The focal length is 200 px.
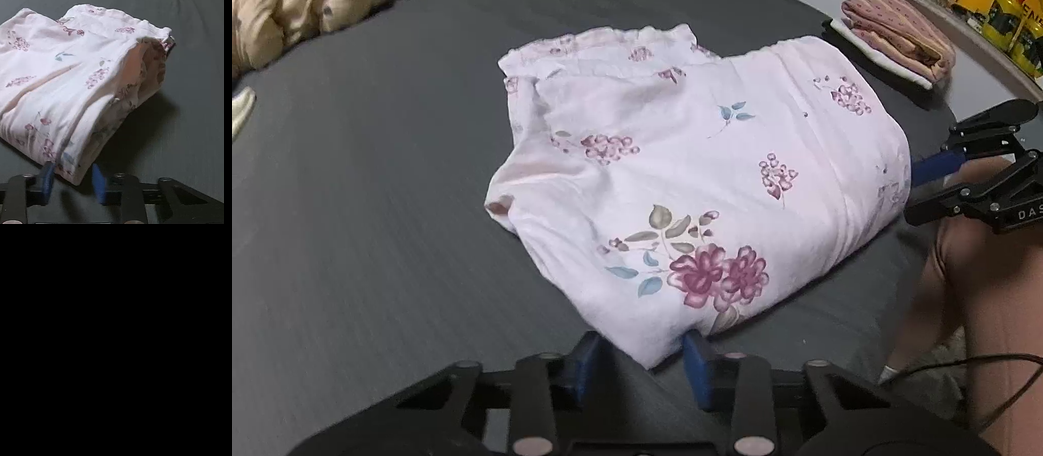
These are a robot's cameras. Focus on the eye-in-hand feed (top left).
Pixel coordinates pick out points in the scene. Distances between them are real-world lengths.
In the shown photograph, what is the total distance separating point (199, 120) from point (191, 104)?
0.026 metres

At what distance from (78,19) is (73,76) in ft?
0.733

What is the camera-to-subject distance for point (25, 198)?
0.227 feet

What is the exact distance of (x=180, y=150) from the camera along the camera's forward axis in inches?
8.66

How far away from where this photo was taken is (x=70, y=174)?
158mm

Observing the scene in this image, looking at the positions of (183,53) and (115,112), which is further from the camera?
(183,53)

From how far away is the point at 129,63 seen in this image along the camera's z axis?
0.164 metres

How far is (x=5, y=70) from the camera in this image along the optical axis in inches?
8.32

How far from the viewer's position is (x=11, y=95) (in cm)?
18.3

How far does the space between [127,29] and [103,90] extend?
9.04 inches

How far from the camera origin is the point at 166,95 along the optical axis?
26.7cm

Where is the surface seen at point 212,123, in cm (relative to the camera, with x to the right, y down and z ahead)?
(13.0, 1.4, 24.7)

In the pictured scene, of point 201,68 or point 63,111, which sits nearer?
point 63,111

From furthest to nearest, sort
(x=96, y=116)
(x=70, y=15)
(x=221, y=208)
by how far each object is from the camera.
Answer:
(x=70, y=15) > (x=96, y=116) > (x=221, y=208)

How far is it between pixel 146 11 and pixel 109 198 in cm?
42.9

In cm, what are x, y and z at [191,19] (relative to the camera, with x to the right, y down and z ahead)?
(18.9, -20.6, 41.9)

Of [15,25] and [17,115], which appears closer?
[17,115]

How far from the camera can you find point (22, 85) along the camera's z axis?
0.188 metres

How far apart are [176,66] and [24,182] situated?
0.282m

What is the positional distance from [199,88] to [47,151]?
0.227 metres

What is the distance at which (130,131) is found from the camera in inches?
8.99

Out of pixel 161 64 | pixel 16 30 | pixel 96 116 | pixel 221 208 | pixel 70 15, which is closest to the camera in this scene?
pixel 221 208

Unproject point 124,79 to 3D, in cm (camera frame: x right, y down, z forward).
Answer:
(1.0, -2.5, 16.2)
